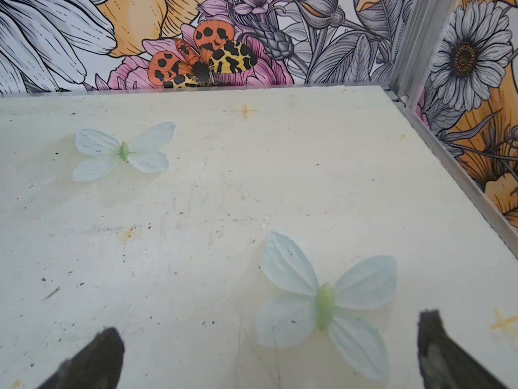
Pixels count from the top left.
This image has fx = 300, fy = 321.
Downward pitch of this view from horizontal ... 48°
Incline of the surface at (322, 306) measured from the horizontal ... 1°
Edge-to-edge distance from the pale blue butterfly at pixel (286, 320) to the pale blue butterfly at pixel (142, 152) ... 0.13 m
